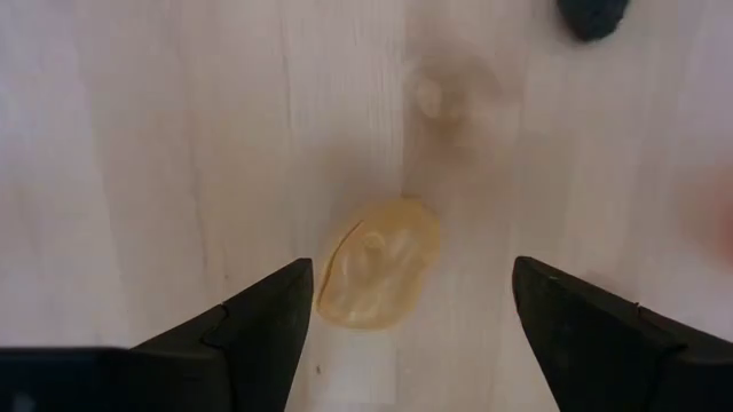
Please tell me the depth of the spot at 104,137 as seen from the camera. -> From the viewpoint of this photo, the spot at 104,137 is 0.163 m away.
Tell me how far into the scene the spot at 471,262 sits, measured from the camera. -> The distance between the lens and the spot at 471,262 is 0.159 m.
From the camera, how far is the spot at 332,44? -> The camera is separated from the spot at 332,44 by 0.142 m.
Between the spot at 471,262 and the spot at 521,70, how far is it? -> The spot at 471,262 lies at a distance from the spot at 521,70 of about 0.079 m.
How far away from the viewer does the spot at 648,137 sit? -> Measured from the camera, the spot at 648,137 is 0.138 m away.
